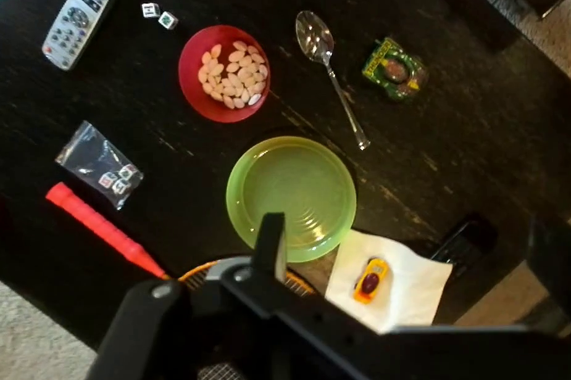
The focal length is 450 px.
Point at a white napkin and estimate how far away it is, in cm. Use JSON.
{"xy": [413, 286], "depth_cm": 68.1}
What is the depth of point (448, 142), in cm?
61.9
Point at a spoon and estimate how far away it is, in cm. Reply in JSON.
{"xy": [329, 66], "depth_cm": 60.4}
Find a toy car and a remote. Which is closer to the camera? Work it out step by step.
Toy car: pixel (372, 280), depth ≈ 68.5 cm
Remote: pixel (83, 11), depth ≈ 60.8 cm
Depths: 60.8 < 68.5
Closer to the camera: remote
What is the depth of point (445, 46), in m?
0.584
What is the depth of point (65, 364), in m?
1.300
